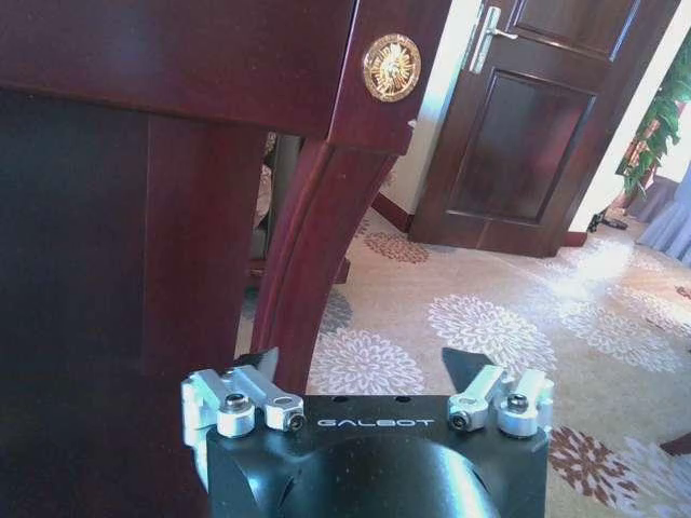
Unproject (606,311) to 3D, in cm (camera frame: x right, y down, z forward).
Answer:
(114.3, 21.7, 180.9)

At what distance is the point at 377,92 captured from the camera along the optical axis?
11.38 inches

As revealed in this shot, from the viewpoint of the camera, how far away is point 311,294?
42.2cm

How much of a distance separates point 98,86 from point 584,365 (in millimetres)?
1544

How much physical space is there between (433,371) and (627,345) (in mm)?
923

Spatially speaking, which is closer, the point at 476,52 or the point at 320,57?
the point at 320,57

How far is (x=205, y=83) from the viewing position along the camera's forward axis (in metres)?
0.252

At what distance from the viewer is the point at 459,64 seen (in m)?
1.738

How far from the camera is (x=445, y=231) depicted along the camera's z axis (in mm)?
2023

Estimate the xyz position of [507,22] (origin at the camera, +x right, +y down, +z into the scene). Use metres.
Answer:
(0.652, -0.936, 1.638)

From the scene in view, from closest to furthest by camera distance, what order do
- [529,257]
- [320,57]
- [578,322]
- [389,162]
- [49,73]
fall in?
[49,73], [320,57], [389,162], [578,322], [529,257]

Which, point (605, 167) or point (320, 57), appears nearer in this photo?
point (320, 57)

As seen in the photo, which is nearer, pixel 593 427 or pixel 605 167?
pixel 593 427

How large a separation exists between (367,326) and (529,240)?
1.301 m

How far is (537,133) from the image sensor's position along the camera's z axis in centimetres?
188.6

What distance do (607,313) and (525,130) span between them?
87.4 centimetres

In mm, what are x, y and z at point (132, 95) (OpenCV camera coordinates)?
(-122, -97, 244)

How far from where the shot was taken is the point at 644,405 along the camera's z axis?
4.123 ft

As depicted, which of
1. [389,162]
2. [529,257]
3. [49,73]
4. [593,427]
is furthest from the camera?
[529,257]

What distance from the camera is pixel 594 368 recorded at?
1.379 meters

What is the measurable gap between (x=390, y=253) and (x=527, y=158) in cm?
79.2

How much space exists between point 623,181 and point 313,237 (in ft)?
10.529

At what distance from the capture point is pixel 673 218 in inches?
113.88
